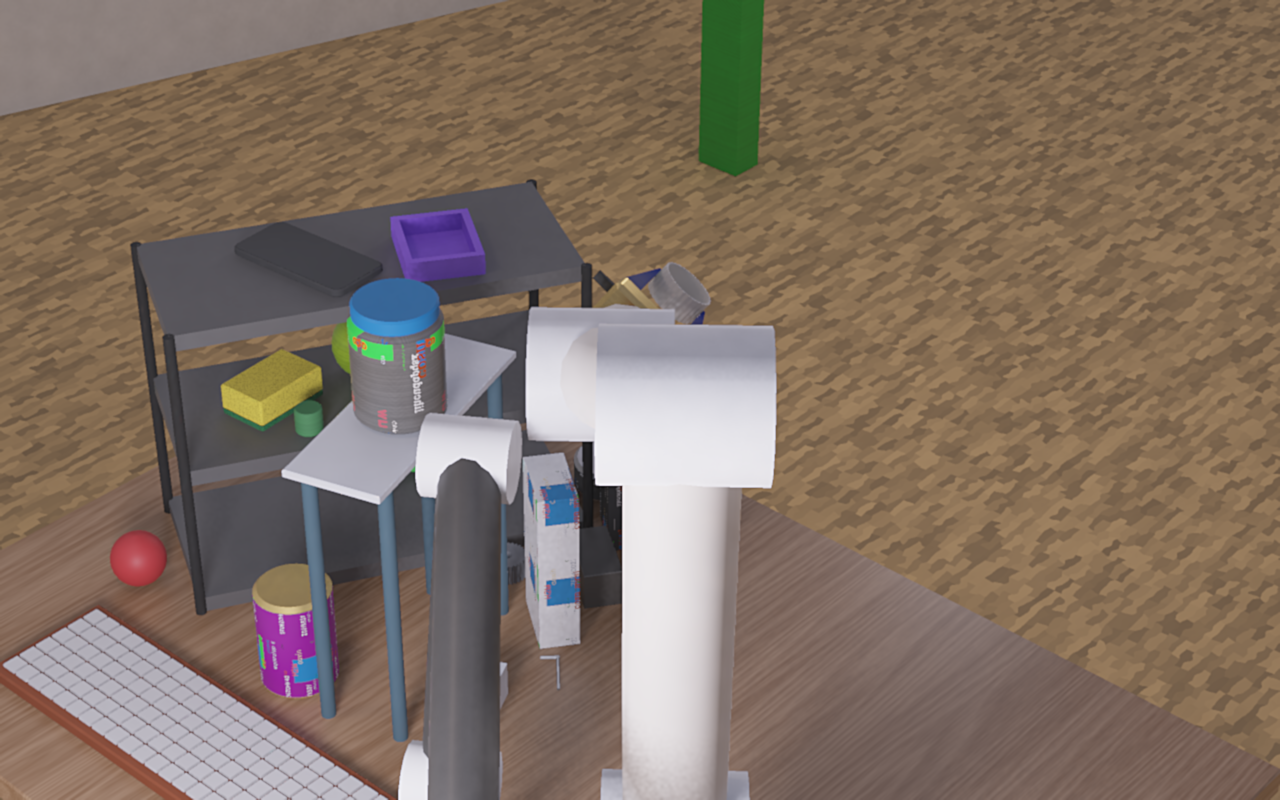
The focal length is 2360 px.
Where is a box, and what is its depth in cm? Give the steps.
Pixel: (551, 549)
Edge pixels: (550, 454), (554, 646)
Size in the image = √((554 - 550)² + (646 - 454)²) = 192 px
Physical size ≈ 19.1 cm
Distance from the camera = focal length × physical size / size in the image = 2360 × 19.1 / 192 = 234.8 cm
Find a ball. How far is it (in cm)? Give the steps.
Pixel: (138, 558)
Edge pixels: (110, 558), (166, 558)
Size in the image = 166 - 110 = 56 px
Physical size ≈ 5.5 cm
Distance from the camera = focal length × physical size / size in the image = 2360 × 5.5 / 56 = 231.8 cm
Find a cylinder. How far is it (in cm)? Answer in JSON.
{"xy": [308, 418], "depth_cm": 228.5}
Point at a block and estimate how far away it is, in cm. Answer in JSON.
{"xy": [599, 569], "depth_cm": 233.5}
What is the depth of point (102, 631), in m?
2.29
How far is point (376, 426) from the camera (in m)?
2.08
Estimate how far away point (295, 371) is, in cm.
233.4
